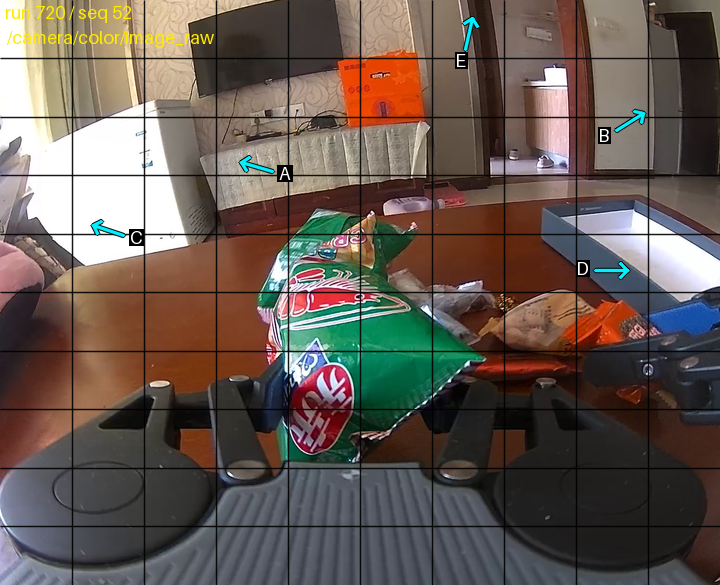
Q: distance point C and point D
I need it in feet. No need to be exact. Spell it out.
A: seven feet
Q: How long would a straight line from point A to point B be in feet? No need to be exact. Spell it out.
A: eleven feet
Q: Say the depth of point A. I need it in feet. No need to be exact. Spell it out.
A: six feet
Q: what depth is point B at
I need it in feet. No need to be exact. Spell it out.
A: seven feet
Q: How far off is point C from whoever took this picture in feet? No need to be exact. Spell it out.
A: five feet
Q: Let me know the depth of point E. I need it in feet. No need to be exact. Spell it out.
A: six feet
